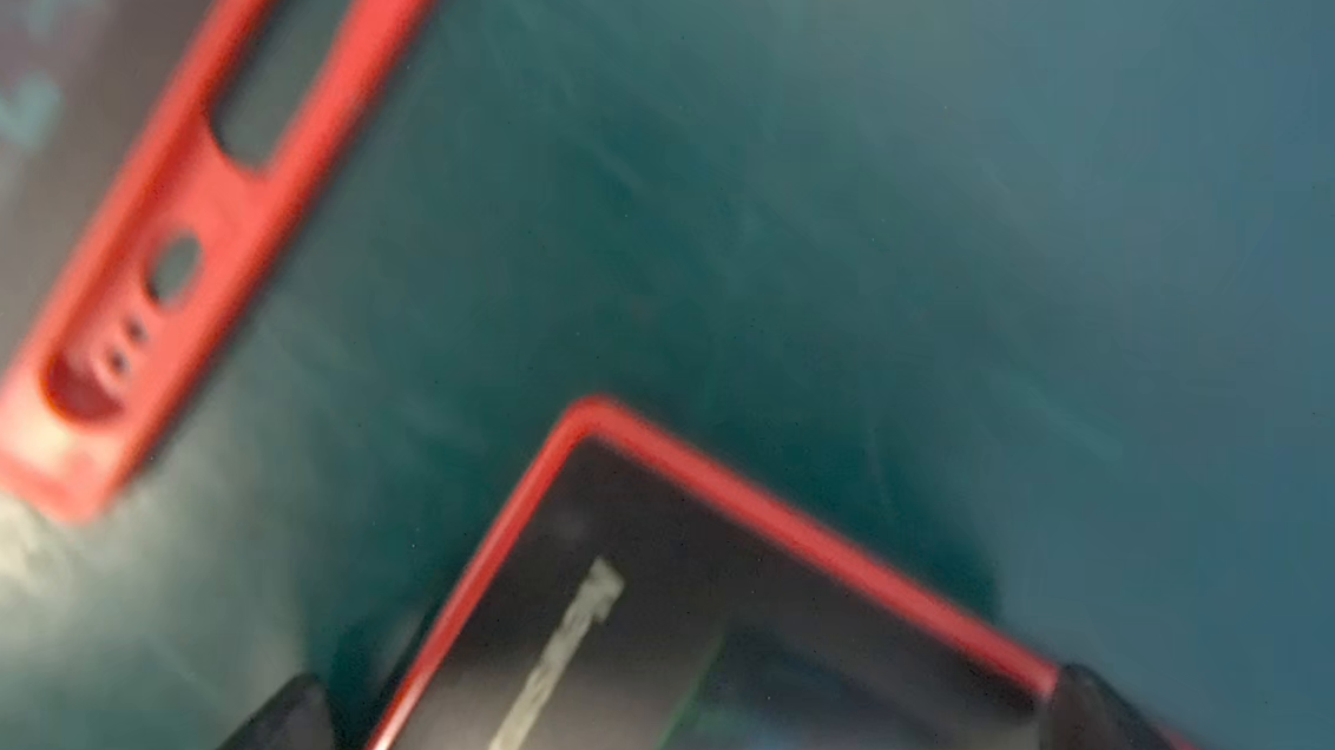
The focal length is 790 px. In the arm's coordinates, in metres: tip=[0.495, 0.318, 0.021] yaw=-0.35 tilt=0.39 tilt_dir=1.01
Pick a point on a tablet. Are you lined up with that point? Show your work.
Tablet: pixel (519, 721)
Going straight down, the gripper lands at: (677, 731)
Error right in the picture ≈ -0.018 m
Error up in the picture ≈ 0.003 m
Picture right, in the arm's axes = (cos(yaw), sin(yaw)) = (cos(-0.35), sin(-0.35)) = (0.939, -0.343)
Picture up, in the arm's axes = (-sin(yaw), cos(yaw)) = (0.343, 0.939)
Move = error right * picture right + error up * picture up = -0.018 * (0.939, -0.343) + 0.003 * (0.343, 0.939) = (-0.016, 0.009) m
New position = tip + move = (0.495, 0.318) + (-0.016, 0.009) = (0.479, 0.327) m
Length of the move = sqrt((-0.016)^2 + 0.009^2) = 0.018 m
Lined up (within 0.02 m)? 0.018 < 0.02, so yes
